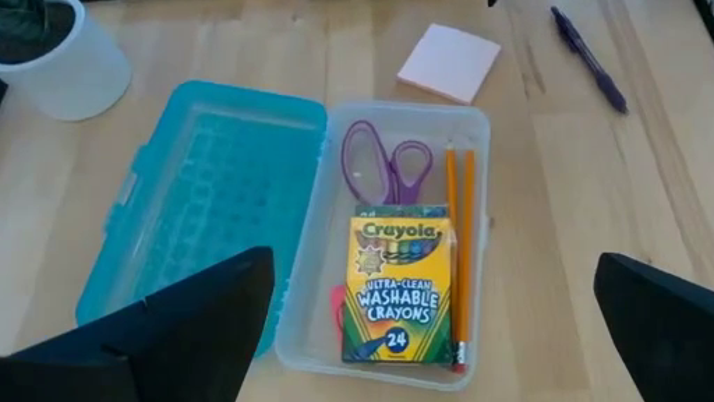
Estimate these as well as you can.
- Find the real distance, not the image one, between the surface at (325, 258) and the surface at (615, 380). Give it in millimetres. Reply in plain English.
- Measured point to point, the surface at (325, 258) and the surface at (615, 380) are 220 millimetres apart.
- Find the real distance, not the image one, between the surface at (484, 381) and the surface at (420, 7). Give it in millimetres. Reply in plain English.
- Measured point to point, the surface at (484, 381) and the surface at (420, 7) are 367 millimetres apart.
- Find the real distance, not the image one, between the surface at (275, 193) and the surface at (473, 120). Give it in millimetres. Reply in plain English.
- Measured point to point, the surface at (275, 193) and the surface at (473, 120) are 175 millimetres apart.
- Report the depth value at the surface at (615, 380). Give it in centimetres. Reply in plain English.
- The surface at (615, 380) lies at roughly 28.7 centimetres from the camera.
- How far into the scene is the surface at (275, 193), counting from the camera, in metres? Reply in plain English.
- Seen from the camera, the surface at (275, 193) lies at a depth of 0.383 metres.
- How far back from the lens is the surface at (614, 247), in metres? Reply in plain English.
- The z-distance from the camera to the surface at (614, 247) is 0.326 metres.
